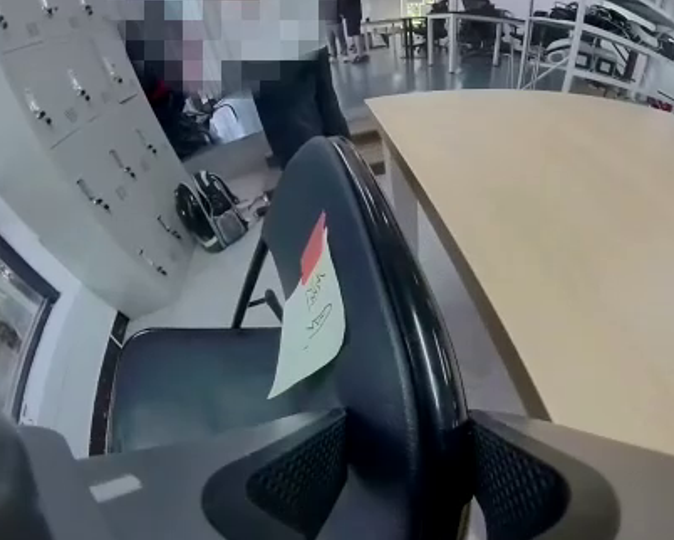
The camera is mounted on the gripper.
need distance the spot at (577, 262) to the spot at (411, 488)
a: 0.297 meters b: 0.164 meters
b
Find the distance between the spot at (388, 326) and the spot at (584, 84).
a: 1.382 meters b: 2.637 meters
b
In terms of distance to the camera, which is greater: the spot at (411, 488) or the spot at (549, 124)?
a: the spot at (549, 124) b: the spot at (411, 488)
a
